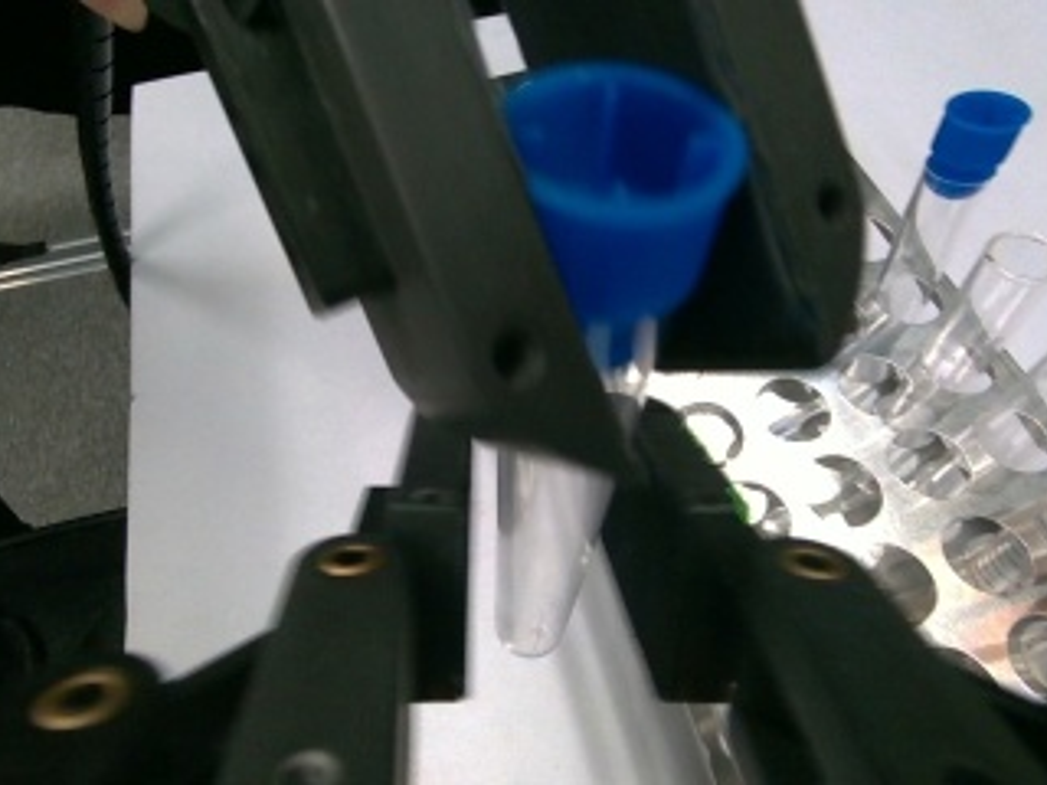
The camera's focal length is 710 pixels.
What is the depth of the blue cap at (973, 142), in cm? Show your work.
True size ≈ 1.5 cm
Edges: (943, 124), (1002, 160)
Apparent size = √((1002 - 943)² + (160 - 124)²) = 69 px
Distance from the camera = focal length × true size / apparent size = 710 × 1.5 / 69 = 15.4 cm
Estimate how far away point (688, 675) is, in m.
0.077
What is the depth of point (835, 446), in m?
0.175
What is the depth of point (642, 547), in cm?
8.5
